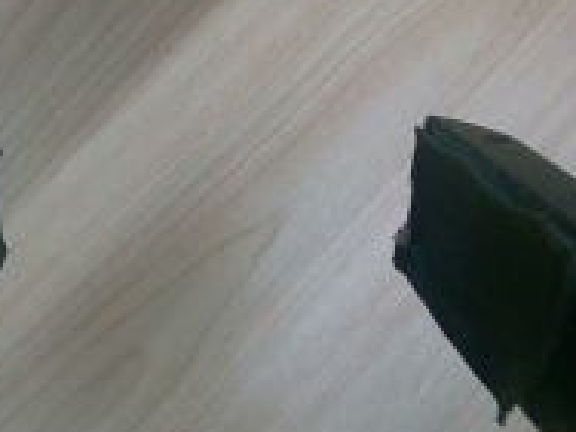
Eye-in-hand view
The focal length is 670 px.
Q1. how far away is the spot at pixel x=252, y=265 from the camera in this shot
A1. Approximately 17.3 cm.

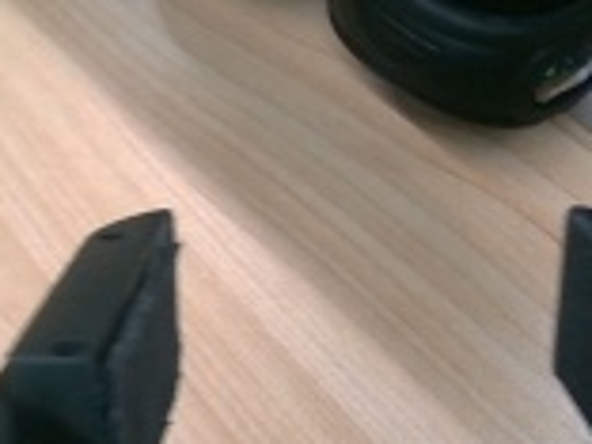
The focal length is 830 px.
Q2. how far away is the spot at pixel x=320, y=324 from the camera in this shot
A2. Approximately 20.3 cm.

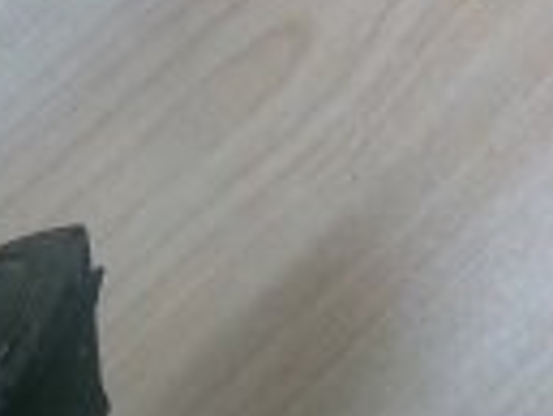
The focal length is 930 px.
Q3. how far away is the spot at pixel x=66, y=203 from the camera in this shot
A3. Approximately 15.9 cm.

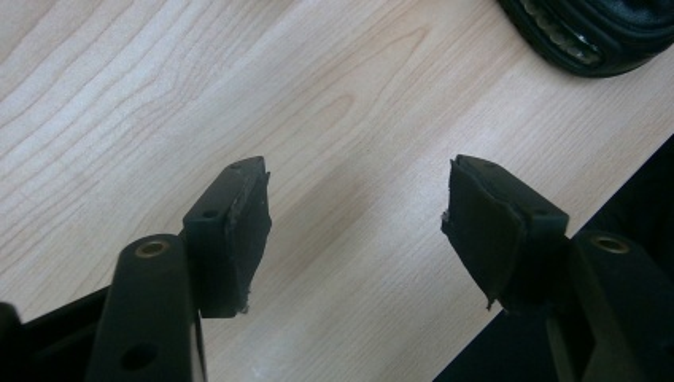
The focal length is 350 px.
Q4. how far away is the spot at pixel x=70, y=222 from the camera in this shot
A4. Approximately 15.4 cm.

